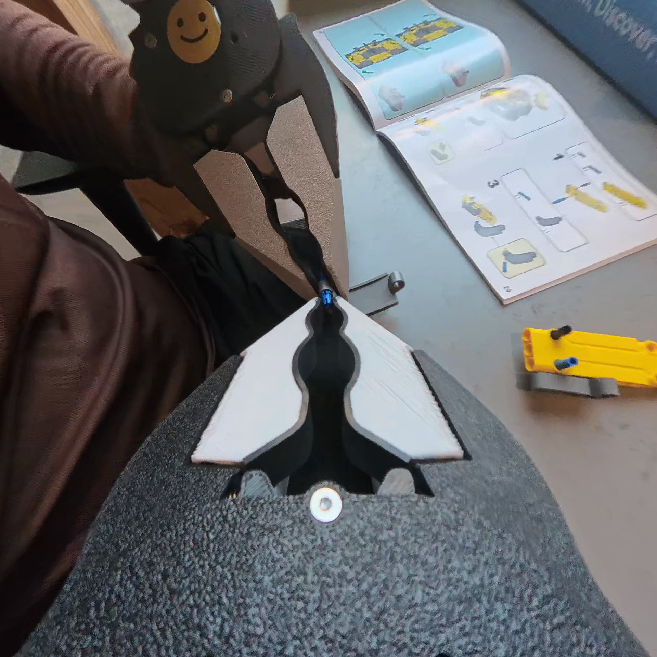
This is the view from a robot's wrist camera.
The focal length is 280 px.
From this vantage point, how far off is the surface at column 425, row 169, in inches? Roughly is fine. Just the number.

8

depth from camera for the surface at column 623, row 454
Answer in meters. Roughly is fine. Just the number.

0.13

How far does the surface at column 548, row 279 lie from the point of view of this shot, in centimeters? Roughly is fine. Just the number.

17

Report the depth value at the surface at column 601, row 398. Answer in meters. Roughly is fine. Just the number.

0.14

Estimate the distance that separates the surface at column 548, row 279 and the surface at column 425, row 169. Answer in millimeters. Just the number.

115

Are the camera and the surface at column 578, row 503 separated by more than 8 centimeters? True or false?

True

